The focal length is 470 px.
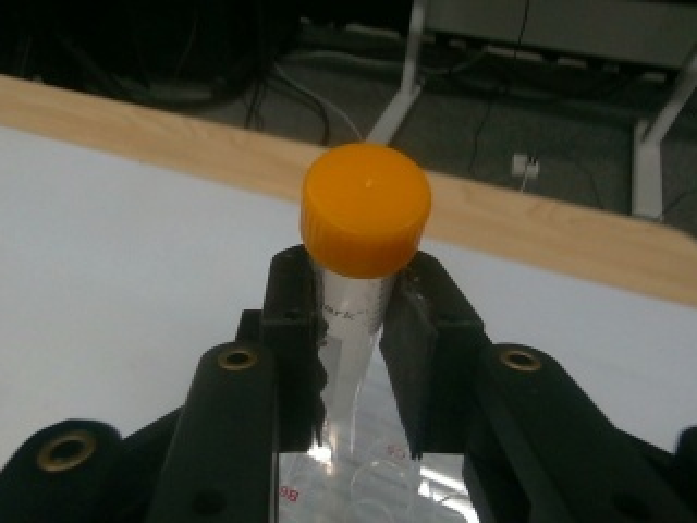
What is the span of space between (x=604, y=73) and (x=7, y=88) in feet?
6.490

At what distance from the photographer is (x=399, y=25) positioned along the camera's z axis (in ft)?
6.522

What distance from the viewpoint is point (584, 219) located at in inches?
14.29

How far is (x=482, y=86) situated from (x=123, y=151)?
5.300 ft

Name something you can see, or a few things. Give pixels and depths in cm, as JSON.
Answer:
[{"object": "orange-capped tube", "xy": [362, 232], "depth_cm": 6.8}]

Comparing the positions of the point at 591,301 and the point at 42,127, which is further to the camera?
the point at 42,127

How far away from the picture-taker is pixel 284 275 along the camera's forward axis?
8.7 cm

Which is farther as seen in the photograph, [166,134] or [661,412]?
[166,134]

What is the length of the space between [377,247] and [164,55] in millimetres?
1587

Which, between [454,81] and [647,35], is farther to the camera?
[454,81]

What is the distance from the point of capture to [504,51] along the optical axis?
1883 mm

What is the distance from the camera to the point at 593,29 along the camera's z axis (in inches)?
54.11

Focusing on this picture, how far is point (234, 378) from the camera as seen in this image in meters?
0.064

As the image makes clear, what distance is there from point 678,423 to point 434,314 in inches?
8.79

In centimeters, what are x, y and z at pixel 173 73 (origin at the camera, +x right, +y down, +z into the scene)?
(-55.7, -59.9, 145.1)

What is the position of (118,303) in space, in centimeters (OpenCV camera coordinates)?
(-13.2, 2.5, 26.0)

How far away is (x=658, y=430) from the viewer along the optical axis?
0.766 ft

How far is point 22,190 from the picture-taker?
1.055ft
